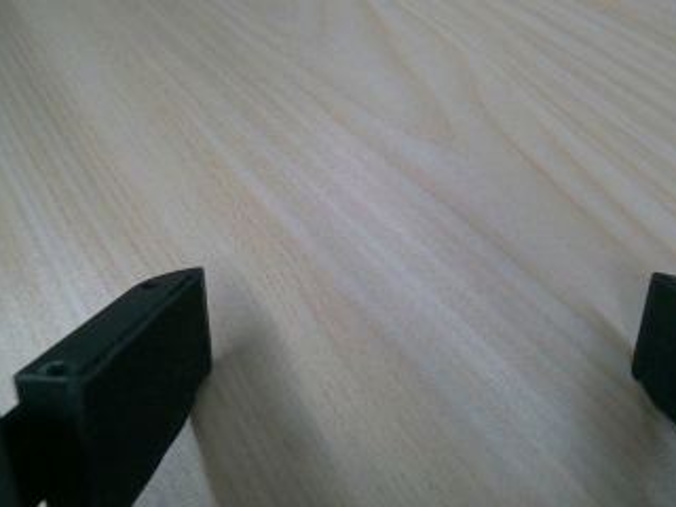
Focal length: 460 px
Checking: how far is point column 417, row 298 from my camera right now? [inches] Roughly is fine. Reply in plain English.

From the viewpoint of this photo, point column 417, row 298 is 4 in away.

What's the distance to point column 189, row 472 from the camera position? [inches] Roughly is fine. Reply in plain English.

Point column 189, row 472 lies at roughly 4 in from the camera.

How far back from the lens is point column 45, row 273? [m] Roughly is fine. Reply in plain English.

Seen from the camera, point column 45, row 273 lies at a depth of 0.12 m.

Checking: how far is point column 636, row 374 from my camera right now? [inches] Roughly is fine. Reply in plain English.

Point column 636, row 374 lies at roughly 4 in from the camera.

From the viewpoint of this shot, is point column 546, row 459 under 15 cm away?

yes

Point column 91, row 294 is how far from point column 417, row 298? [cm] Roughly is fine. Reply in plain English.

Taking depth into account, point column 417, row 298 and point column 91, row 294 are 8 cm apart.

